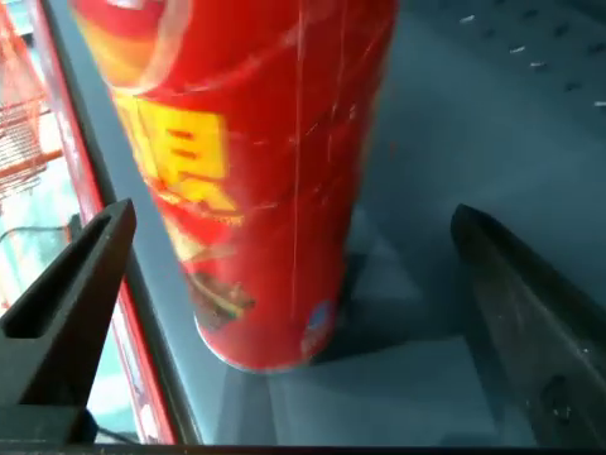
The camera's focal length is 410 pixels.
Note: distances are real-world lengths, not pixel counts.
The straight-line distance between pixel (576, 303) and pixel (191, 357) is 16.1 cm.
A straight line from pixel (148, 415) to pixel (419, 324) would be 14.0 cm long.
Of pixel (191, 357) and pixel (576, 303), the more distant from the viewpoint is pixel (191, 357).
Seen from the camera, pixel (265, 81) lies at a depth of 7.4 cm.
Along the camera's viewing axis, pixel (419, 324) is 21.6 cm out.
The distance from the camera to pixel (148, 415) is 18.9 cm.
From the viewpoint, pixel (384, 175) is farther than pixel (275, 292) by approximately 14.7 cm.
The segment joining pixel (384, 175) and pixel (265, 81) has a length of 21.5 cm.
